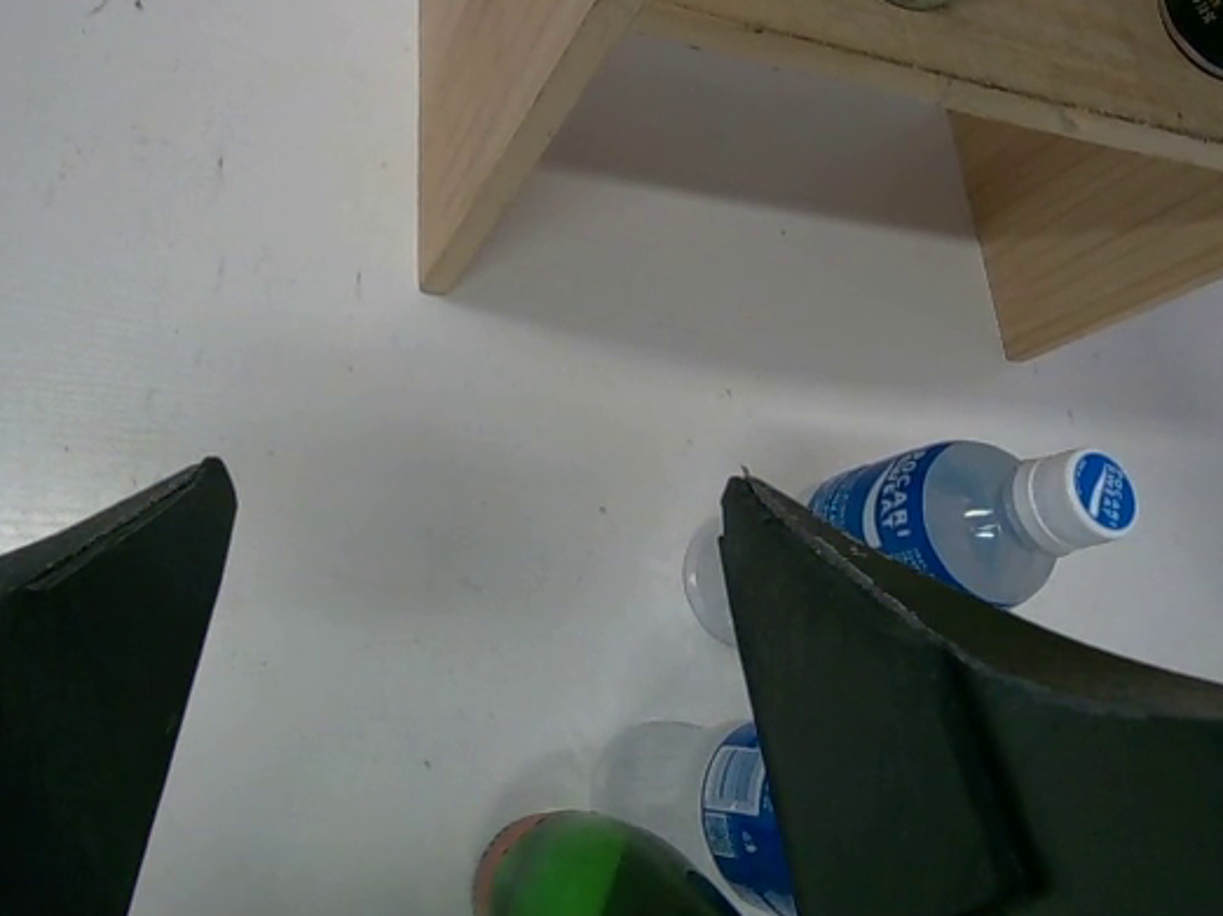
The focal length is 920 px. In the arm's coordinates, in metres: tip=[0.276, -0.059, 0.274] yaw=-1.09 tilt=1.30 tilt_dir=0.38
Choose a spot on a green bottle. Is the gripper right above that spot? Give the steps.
Green bottle: pixel (568, 875)
Where the gripper would land: (274, 655)
Gap right in the image ≈ 0.096 m
Gap up in the image ≈ -0.075 m
Image right, in the arm's axes = (cos(yaw), sin(yaw)) = (cos(-1.09), sin(-1.09)) = (0.462, -0.887)
Image up, in the arm's axes = (-sin(yaw), cos(yaw)) = (0.887, 0.462)
Move = gap right * image right + gap up * image up = 0.096 * (0.462, -0.887) + (-0.075) * (0.887, 0.462) = (-0.022, -0.120) m
Target = tip + move = (0.276, -0.059) + (-0.022, -0.120) = (0.254, -0.179) m
Distance to move = sqrt((-0.022)^2 + (-0.120)^2) = 0.122 m
Lined up (within 0.02 m)? 0.122 >= 0.02, so no
